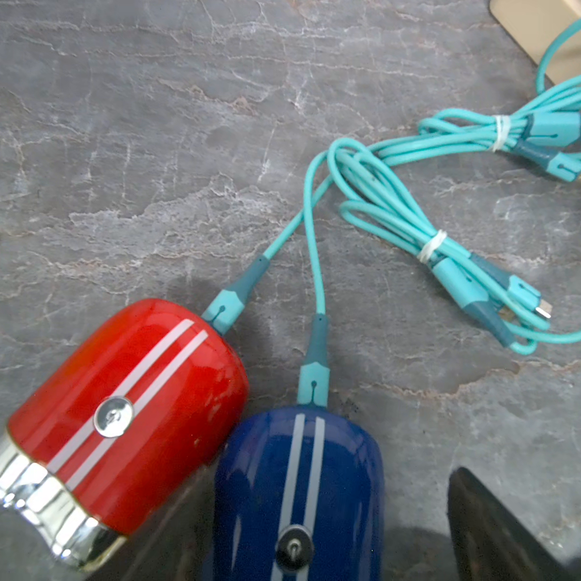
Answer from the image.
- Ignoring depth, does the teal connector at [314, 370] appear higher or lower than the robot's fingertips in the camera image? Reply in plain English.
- In the camera image, the teal connector at [314, 370] appears higher than the robot's fingertips.
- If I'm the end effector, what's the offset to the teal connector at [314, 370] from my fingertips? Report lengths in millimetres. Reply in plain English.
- Using the gripper's own axes, the move from the fingertips to the teal connector at [314, 370] is 6 millimeters left, 12 millimeters up and 31 millimeters forward.
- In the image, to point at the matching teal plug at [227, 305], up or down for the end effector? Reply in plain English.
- The gripper, to aim squarely at the matching teal plug at [227, 305], must move in the image up.
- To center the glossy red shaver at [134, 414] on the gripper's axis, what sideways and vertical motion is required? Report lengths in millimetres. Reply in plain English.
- To line the gripper up with the glossy red shaver, it should move 58 millimeters left and 15 millimeters up.
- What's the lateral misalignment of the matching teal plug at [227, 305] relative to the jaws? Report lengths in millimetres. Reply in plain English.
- Measured sideways from the fingers, the position of the matching teal plug at [227, 305] is 39 millimeters left.
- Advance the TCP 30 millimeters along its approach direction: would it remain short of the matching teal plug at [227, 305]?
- yes
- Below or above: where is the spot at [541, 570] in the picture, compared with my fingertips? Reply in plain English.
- In the picture, the spot at [541, 570] is below the fingertips.
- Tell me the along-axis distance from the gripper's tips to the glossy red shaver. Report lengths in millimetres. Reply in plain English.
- The forward offset of the glossy red shaver from the gripper's fingertips along the gripper's pointing direction is 8 millimeters.
